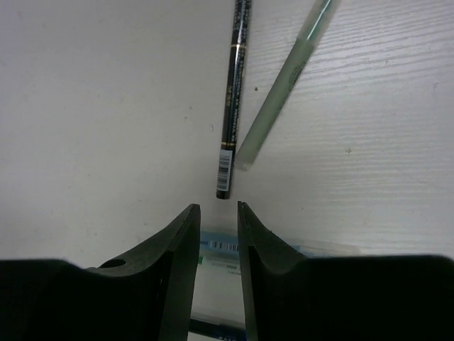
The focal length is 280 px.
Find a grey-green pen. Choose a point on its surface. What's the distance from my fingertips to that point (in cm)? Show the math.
Where the fingertips would meet: at (218, 208), depth ≈ 14.9 cm
Grey-green pen: at (320, 14), depth ≈ 15.7 cm
Ahead = object depth - fingertip depth = 15.7 - 14.9 = 0.8 cm
Right of the fingertips ≈ 5.7 cm
Down from the fingertips ≈ -10.8 cm
Distance = √(ahead² + right² + down²) = √(0.8² + 5.7² + (-10.8)²) = 12.2 cm
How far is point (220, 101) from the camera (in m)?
0.178
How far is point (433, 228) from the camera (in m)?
0.162
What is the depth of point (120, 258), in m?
0.079
